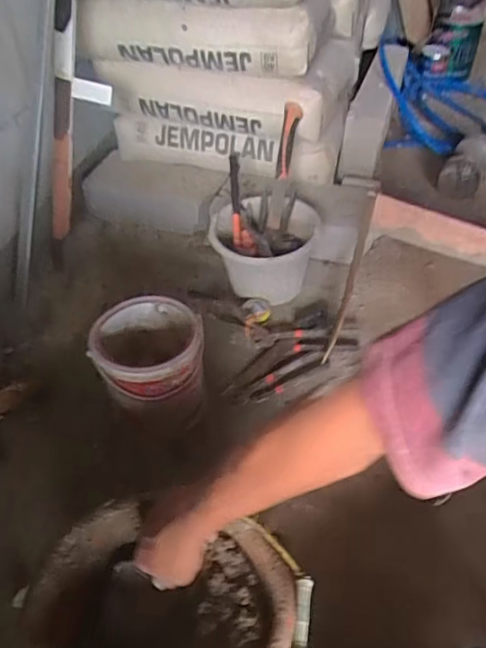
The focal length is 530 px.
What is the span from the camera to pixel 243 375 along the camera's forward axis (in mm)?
1016

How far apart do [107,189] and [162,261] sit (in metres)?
0.25

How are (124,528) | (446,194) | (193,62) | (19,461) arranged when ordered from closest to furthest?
(124,528), (19,461), (193,62), (446,194)

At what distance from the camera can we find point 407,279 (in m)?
1.21

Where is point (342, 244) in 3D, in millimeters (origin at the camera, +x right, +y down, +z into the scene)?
(218, -168, 1160)

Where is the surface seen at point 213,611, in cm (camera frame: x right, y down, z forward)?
(-3.4, 33.3, 57.5)

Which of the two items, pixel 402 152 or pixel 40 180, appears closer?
pixel 40 180

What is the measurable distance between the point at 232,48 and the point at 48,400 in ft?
2.52

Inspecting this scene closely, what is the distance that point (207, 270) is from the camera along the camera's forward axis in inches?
50.28

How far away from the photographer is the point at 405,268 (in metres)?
1.22

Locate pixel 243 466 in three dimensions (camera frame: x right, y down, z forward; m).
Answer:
(0.000, 0.123, 0.442)

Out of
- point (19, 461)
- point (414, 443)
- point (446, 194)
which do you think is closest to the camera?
point (414, 443)

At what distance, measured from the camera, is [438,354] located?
12.54 inches

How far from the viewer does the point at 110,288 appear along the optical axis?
126.0cm

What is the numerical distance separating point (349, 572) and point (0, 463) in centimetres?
61.1

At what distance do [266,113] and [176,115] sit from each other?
0.710 feet

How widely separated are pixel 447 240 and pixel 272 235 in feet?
1.26

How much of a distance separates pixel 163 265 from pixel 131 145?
0.33 metres

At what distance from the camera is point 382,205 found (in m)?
1.11

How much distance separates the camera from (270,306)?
111.6 centimetres

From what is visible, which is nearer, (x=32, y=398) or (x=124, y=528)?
(x=124, y=528)

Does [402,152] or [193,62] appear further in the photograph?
[402,152]

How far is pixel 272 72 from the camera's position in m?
1.14
